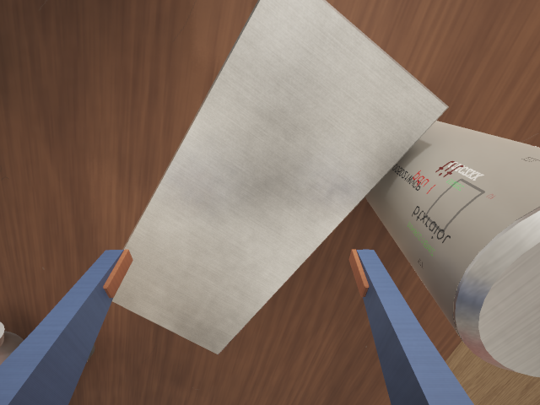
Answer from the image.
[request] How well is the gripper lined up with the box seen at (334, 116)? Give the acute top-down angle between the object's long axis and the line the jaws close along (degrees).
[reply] 56
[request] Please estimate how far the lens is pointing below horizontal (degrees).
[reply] 66
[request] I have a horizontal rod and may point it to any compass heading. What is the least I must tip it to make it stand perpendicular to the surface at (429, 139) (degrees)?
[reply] 0
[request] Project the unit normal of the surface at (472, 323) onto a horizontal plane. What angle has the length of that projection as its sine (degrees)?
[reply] 45
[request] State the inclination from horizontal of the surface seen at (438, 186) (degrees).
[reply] 90
